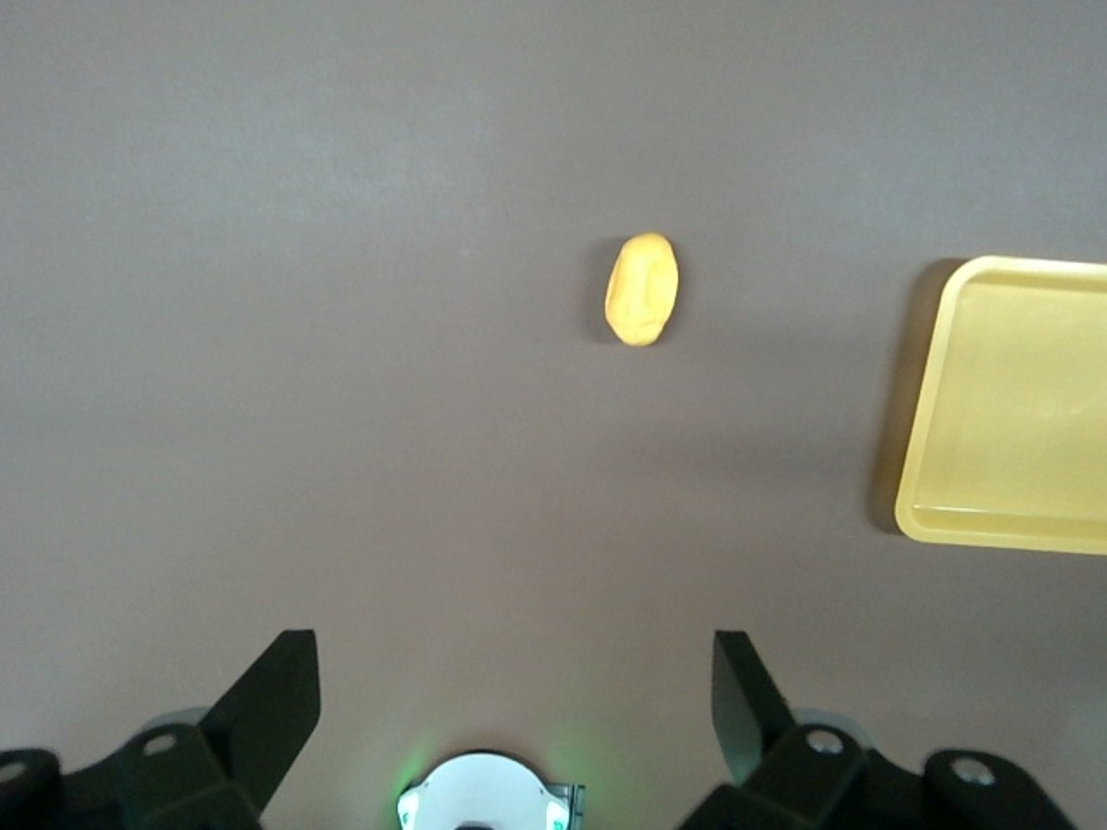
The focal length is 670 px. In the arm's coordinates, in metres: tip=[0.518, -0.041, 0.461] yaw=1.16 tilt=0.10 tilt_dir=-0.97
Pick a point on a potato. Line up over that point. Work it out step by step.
Potato: at (640, 287)
Where the gripper would land: (573, 404)
Error right in the image ~ 0.058 m
Error up in the image ~ 0.103 m
Image right, in the arm's axes = (cos(yaw), sin(yaw)) = (cos(1.16), sin(1.16)) = (0.399, 0.917)
Image up, in the arm's axes = (-sin(yaw), cos(yaw)) = (-0.917, 0.399)
Move = error right * image right + error up * image up = 0.058 * (0.399, 0.917) + 0.103 * (-0.917, 0.399) = (-0.071, 0.094) m
Goal = tip + move = (0.518, -0.041) + (-0.071, 0.094) = (0.447, 0.053) m
Distance to move = sqrt((-0.071)**2 + 0.094**2) = 0.118 m
Already lined up (within 0.02 m)? 0.118 >= 0.02, so no
